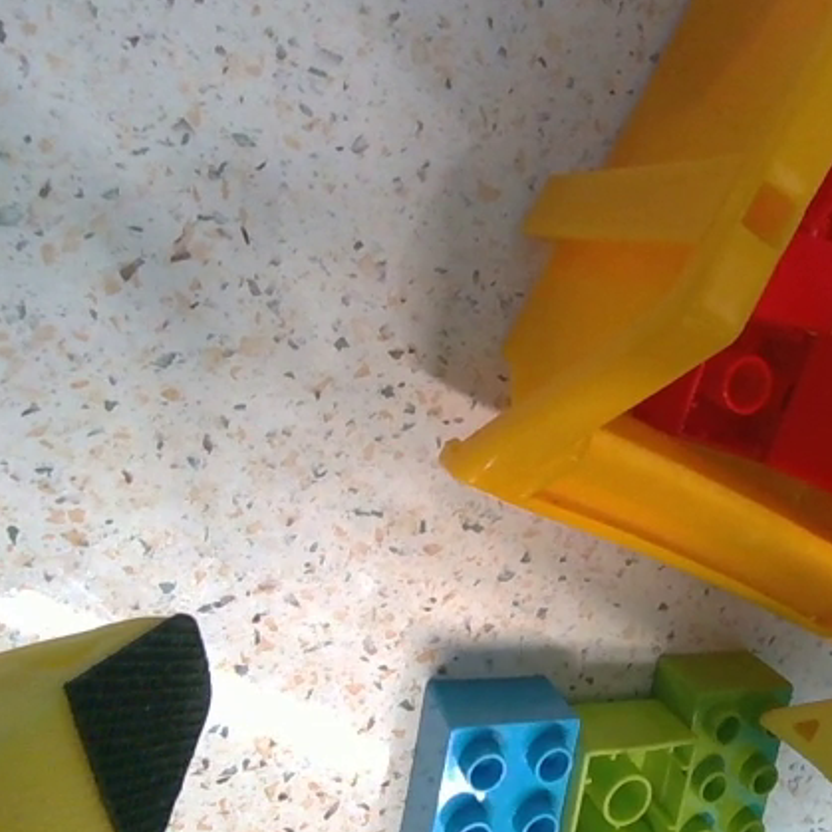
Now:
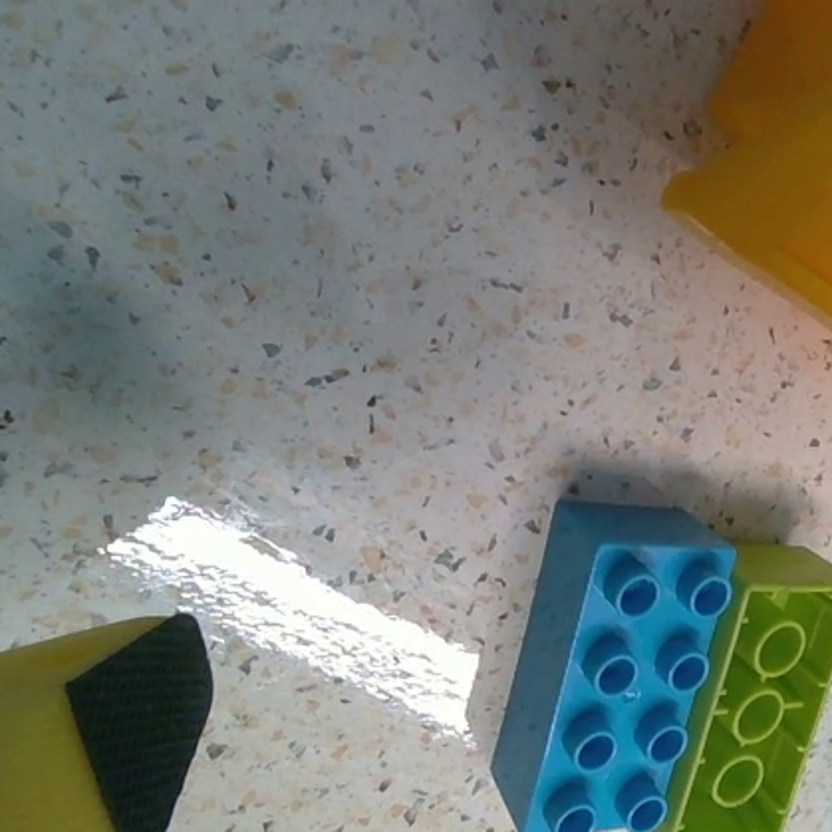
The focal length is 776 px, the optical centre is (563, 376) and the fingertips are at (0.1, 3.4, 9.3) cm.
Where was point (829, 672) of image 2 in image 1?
[676, 816]
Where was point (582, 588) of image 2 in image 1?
[441, 768]
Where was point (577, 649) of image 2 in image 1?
[440, 818]
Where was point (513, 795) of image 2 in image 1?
out of view
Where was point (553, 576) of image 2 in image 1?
[427, 746]
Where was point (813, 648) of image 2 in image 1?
[666, 793]
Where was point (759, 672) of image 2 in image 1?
[610, 821]
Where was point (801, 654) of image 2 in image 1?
[650, 802]
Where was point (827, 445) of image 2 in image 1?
[675, 607]
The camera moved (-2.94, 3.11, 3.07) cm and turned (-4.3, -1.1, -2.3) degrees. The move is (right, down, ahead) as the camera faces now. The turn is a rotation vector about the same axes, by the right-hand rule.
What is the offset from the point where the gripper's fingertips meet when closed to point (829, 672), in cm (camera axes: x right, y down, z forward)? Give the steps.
Same point in image 1: (676, 816)
Lens distortion: small
Without the rotation = (676, 816) rotated by (4.3, 1.1, 2.3) degrees = (671, 747)
Shift in x = 671 − 829 = -158 px
Pixels from centre = 671 − 563 = 108 px
Depth = (focal length × move right − pixels from centre × move ahead) / shift = (776 × (-2.94) − 108 × 3.07) / (-158) = (-2281.44 − 331.56) / (-158) = -2613 / (-158) = 16.5 cm
Right of the camera = (x − centre x) × depth / focal length = (829 − 563) × 16.5 / 776 = 5.7 cm
Down from the camera = (y − centre y) × depth / focal length = (672 − 376) × 16.5 / 776 = 6.3 cm
Offset = (right, down, depth) − fingertips = (5.7, 6.3, 16.5) − (0.1, 3.4, 9.3) = (5.6, 2.9, 7.2) cm
If I closed now, would that point be between the fingertips? no
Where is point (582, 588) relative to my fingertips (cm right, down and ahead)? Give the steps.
Same point in image 1: (441, 768)
Lens distortion: small
Without the rotation = (441, 768) rotated by (4.3, 1.1, 2.3) degrees = (446, 692)
Shift in x = 446 − 582 = -136 px
Pixels from centre = 446 − 563 = -117 px
Depth = (focal length × move right − pixels from centre × move ahead) / shift = (776 × (-2.94) − (-117) × 3.07) / (-136) = (-2281.44 − (-359.19)) / (-136) = -1922.25 / (-136) = 14.1 cm
Right of the camera = (x − centre x) × depth / focal length = (582 − 563) × 14.1 / 776 = 0.3 cm
Down from the camera = (y − centre y) × depth / focal length = (588 − 376) × 14.1 / 776 = 3.9 cm
Offset = (right, down, depth) − fingertips = (0.3, 3.9, 14.1) − (0.1, 3.4, 9.3) = (0.2, 0.5, 4.8) cm
If I closed now, would that point be between the fingertips? no
